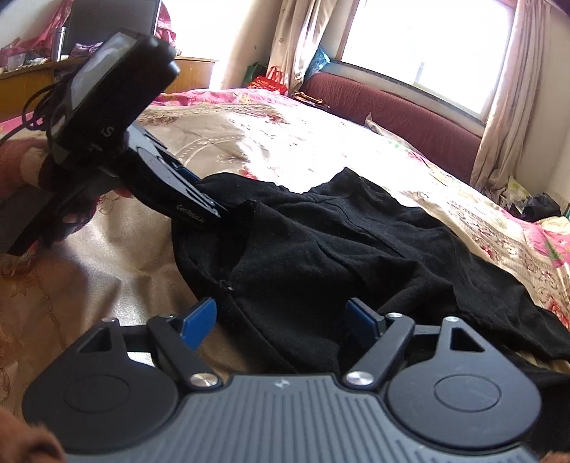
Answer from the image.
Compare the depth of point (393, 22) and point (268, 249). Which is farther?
point (393, 22)

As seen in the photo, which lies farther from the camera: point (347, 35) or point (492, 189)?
point (347, 35)

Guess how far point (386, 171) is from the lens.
0.642 meters

